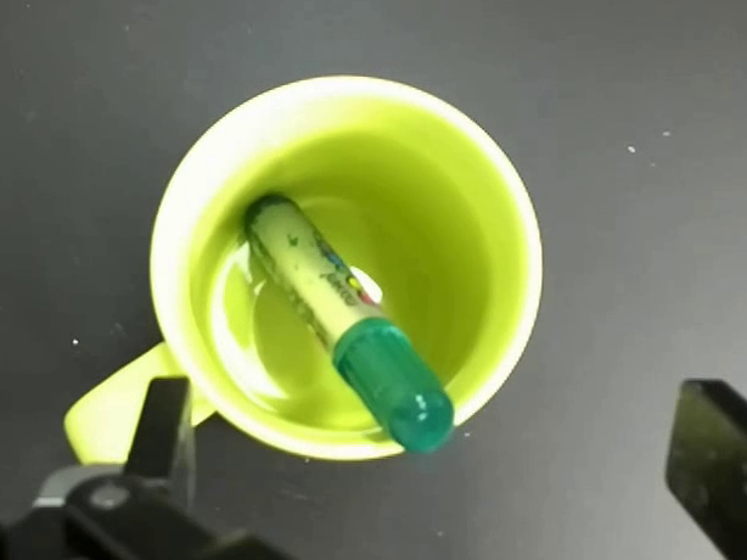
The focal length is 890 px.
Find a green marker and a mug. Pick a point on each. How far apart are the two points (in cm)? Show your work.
Green marker: at (376, 359), depth ≈ 19.2 cm
Mug: at (397, 177), depth ≈ 23.9 cm
Gap across the image ≈ 4.7 cm
Depth gap = 23.9 - 19.2 = 4.7 cm
Straight-line distance = √(gap across the image² + depth gap²) = √(4.7² + 4.7²) = 6.6 cm
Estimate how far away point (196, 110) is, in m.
0.300
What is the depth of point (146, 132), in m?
0.299
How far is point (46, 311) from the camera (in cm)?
29.1
